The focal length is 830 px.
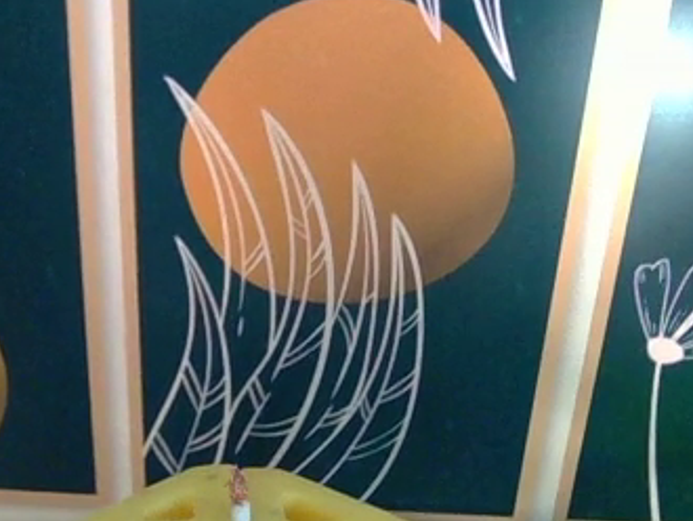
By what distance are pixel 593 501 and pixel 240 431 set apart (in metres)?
0.294

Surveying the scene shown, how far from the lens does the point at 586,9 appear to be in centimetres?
55.2

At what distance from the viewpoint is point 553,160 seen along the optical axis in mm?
596

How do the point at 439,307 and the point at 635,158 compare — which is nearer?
the point at 635,158

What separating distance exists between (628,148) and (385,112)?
0.551ft

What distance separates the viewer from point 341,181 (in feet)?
1.941

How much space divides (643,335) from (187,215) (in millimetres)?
350

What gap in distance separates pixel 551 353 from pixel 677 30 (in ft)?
0.813

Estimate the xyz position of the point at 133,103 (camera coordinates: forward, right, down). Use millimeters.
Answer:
(556, -147, -108)

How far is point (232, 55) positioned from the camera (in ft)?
1.796

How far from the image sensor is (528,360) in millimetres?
664

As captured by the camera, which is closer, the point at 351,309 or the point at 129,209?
the point at 129,209

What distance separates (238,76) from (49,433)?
33.9 cm

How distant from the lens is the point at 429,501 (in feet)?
2.352

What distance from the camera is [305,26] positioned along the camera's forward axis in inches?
21.38

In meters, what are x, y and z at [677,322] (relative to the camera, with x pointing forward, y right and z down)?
(0.657, 0.240, 0.044)

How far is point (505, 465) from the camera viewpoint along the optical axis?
70.5 cm

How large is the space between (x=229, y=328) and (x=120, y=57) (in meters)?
0.221

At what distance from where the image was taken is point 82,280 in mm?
611

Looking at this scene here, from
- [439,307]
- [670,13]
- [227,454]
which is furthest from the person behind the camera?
[227,454]

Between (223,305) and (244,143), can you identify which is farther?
(223,305)

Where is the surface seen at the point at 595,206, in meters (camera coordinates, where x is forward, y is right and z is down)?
(0.613, 0.172, -0.039)

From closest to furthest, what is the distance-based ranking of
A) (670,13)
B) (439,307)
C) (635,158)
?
(670,13) → (635,158) → (439,307)
